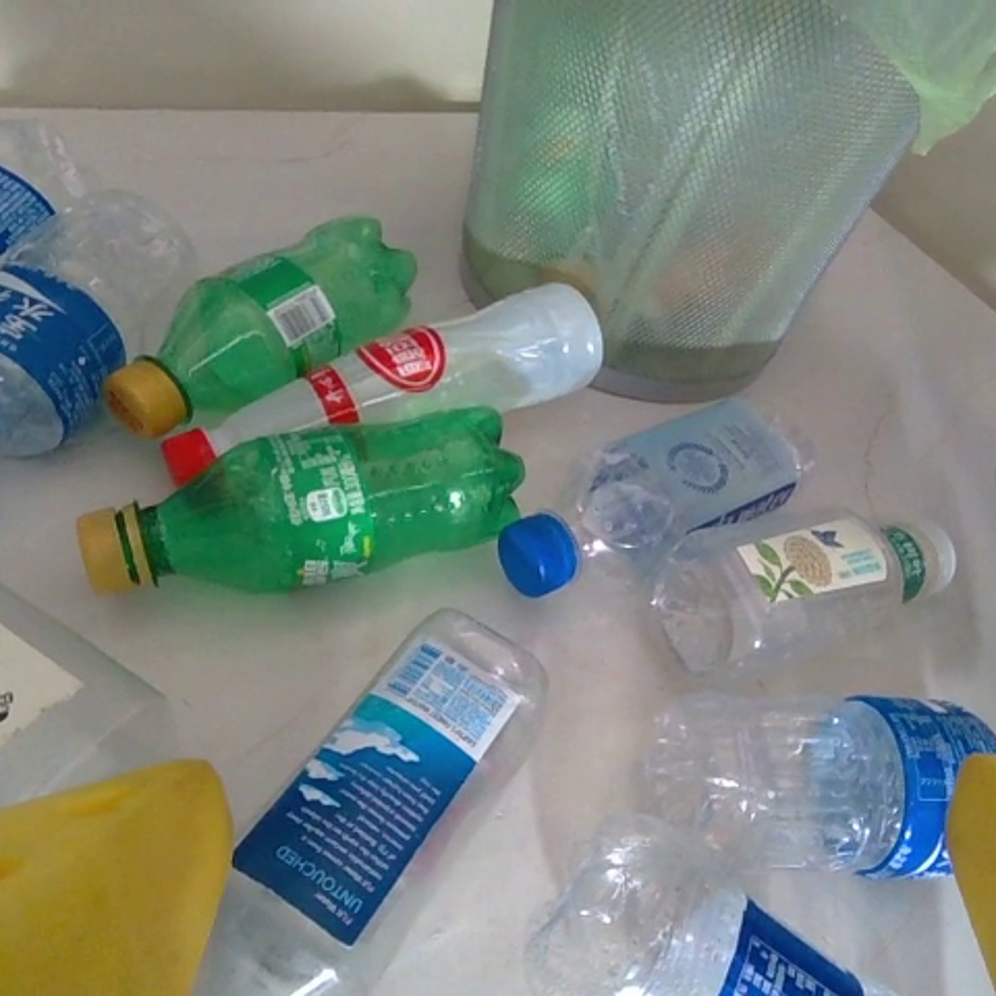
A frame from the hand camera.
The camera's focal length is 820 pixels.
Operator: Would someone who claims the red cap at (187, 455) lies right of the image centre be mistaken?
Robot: yes
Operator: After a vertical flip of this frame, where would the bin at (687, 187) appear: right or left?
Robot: right
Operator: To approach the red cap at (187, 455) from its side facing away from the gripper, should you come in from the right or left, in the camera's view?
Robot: left
